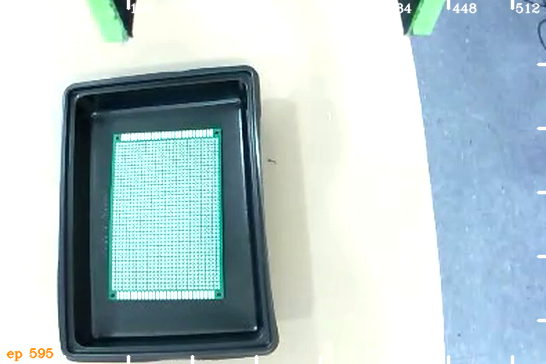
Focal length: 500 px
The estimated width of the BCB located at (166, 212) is 3 in.
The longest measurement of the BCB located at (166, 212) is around 5 in.
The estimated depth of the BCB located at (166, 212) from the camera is 13 in.
